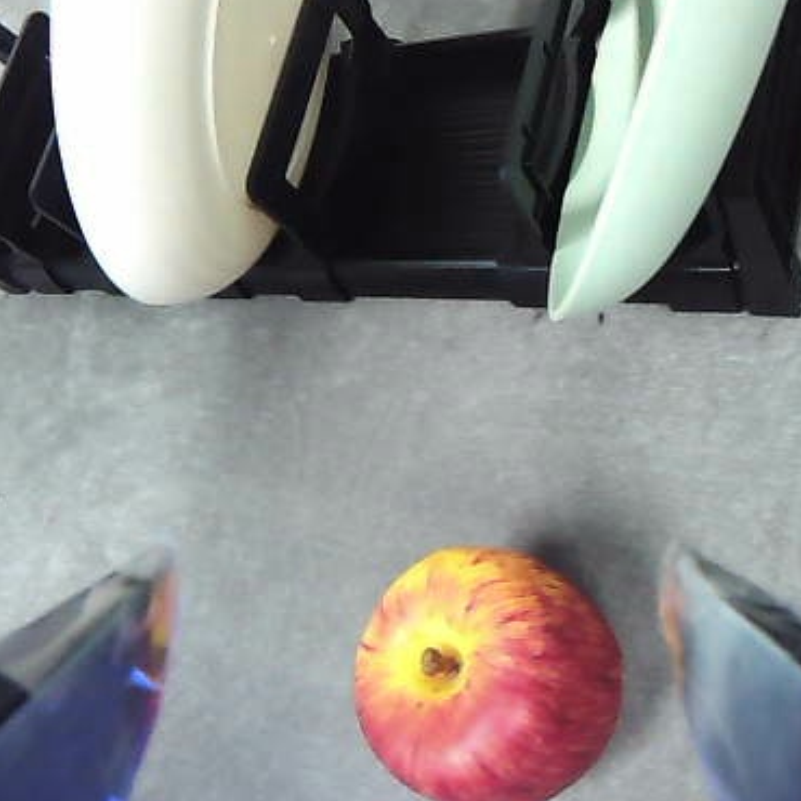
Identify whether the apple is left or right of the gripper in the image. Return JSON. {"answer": "right"}
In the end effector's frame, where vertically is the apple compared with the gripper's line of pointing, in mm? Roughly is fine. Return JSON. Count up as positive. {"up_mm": -87}
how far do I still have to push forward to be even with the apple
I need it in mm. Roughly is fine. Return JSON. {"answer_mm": 95}
